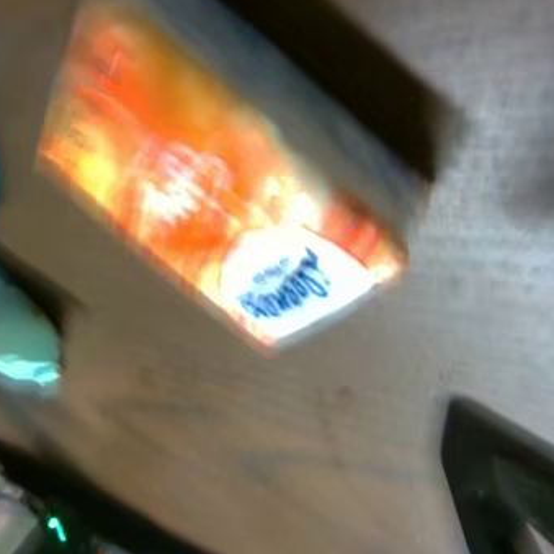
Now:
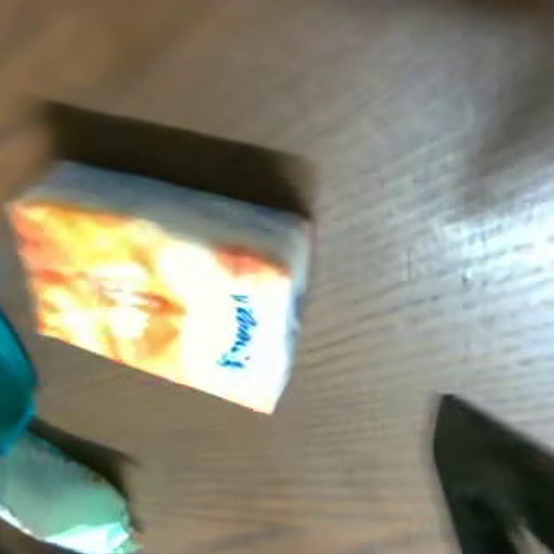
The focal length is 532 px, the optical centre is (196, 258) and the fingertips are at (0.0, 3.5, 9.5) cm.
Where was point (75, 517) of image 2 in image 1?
[7, 344]
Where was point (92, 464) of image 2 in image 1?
[34, 296]
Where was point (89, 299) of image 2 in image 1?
[132, 153]
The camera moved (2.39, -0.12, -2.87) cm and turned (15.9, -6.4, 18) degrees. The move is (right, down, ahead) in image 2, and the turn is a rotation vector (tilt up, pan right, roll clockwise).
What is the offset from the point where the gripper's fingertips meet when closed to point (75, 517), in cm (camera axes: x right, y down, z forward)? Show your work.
Match in image 1: (7, 344)
Lens distortion: small
Corrected for the turn = (7, 344) rotated by (-15.9, 6.4, -18) degrees = (117, 550)
Shift in x = 117 - 75 = 42 px
Pixels from centre = 117 - 196 = -79 px
Depth = (focal length × move right - pixels from centre × move ahead) / shift = (532 × 2.39 - (-79) × (-2.87)) / 42 = (1271.48 - 226.73) / 42 = 1044.75 / 42 = 24.9 cm
Right of the camera = (x - centre x) × depth / focal length = (75 - 196) × 24.9 / 532 = -5.7 cm
Down from the camera = (y - centre y) × depth / focal length = (517 - 258) × 24.9 / 532 = 12.1 cm
From the fingertips = (right, down, depth) - fingertips = (-5.7, 12.1, 24.9) - (0.0, 3.5, 9.5) = (-5.7, 8.6, 15.4) cm
Would the fingertips close on that exact spot? no
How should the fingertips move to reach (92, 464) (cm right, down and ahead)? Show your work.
Match in image 1: (34, 296)
Lens distortion: small
Corrected for the turn = (34, 296) rotated by (-15.9, 6.4, -18) degrees = (131, 489)
Shift in x = 131 - 92 = 39 px
Pixels from centre = 131 - 196 = -65 px
Depth = (focal length × move right - pixels from centre × move ahead) / shift = (532 × 2.39 - (-65) × (-2.87)) / 39 = (1271.48 - 186.55) / 39 = 1084.93 / 39 = 27.8 cm
Right of the camera = (x - centre x) × depth / focal length = (92 - 196) × 27.8 / 532 = -5.4 cm
Down from the camera = (y - centre y) × depth / focal length = (464 - 258) × 27.8 / 532 = 10.8 cm
From the fingertips = (right, down, depth) - fingertips = (-5.4, 10.8, 27.8) - (0.0, 3.5, 9.5) = (-5.4, 7.3, 18.3) cm
Would the fingertips close on that exact spot? no
